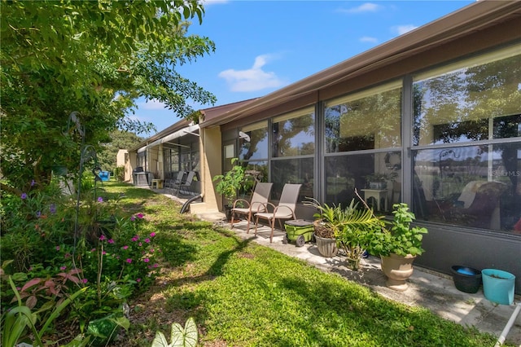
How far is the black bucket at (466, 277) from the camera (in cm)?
253.3
